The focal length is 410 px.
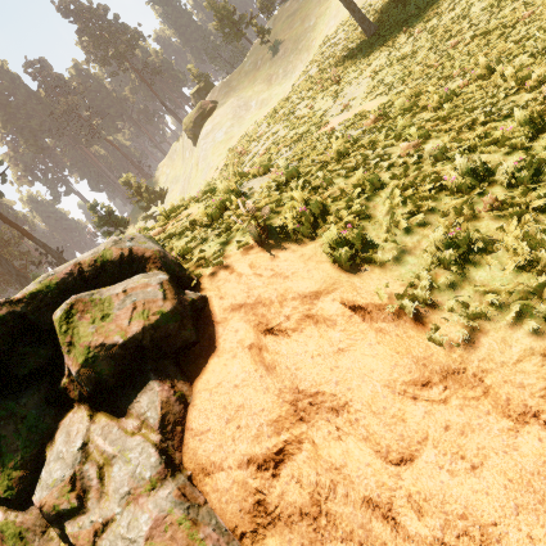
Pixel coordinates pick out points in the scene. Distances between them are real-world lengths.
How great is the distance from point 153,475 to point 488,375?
3.72 metres

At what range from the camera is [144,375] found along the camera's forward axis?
17.4 ft

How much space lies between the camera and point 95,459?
15.9ft

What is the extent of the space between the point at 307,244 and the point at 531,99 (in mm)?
5593

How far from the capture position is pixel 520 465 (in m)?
3.97

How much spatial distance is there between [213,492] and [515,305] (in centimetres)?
392

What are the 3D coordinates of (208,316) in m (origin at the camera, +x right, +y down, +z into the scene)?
(-0.95, 0.62, 6.02)

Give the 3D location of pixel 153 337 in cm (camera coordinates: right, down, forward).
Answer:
(-155, 81, 530)

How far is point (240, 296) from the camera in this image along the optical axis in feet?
20.0

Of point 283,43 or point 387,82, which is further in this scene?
point 283,43

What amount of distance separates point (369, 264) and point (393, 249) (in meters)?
0.43

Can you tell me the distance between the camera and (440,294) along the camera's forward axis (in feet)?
17.5

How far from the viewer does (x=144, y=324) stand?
5.26 meters

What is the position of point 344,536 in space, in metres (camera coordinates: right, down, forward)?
(0.67, 2.49, 4.15)

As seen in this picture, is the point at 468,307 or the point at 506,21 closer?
the point at 468,307

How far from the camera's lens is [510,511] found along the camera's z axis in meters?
3.85

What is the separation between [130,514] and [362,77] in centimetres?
1992

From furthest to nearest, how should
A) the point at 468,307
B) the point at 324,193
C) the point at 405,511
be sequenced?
the point at 324,193 → the point at 468,307 → the point at 405,511

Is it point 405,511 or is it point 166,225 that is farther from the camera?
point 166,225

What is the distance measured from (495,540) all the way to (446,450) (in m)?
0.74

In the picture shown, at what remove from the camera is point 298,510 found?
14.2ft

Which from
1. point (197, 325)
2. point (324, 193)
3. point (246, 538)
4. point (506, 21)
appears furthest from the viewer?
point (506, 21)

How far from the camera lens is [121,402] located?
5.29 metres
